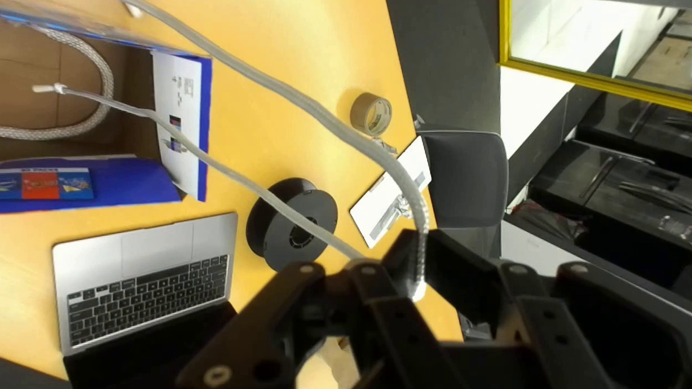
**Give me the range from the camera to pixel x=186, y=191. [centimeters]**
47.0cm

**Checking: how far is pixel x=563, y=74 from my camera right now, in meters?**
3.087m

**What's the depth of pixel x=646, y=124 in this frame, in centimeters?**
517.2cm

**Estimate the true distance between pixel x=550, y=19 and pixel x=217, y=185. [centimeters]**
396.0cm

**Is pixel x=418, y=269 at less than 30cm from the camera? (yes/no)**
yes

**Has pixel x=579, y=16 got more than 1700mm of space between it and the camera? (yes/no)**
yes

